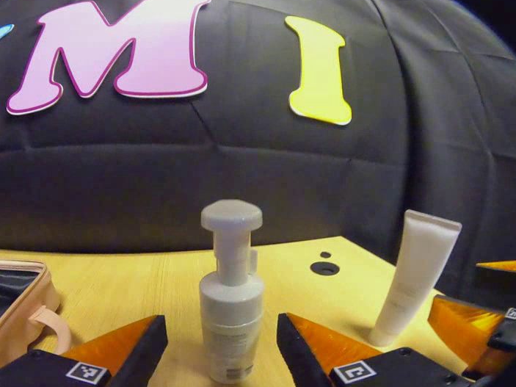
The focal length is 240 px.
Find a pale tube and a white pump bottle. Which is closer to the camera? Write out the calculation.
Pale tube: pixel (429, 233), depth ≈ 15.5 cm
White pump bottle: pixel (230, 286), depth ≈ 13.0 cm
Compare the depths: 13.0 < 15.5
Closer to the camera: white pump bottle
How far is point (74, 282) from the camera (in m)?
0.336
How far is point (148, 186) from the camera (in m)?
0.396
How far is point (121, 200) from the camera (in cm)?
39.7
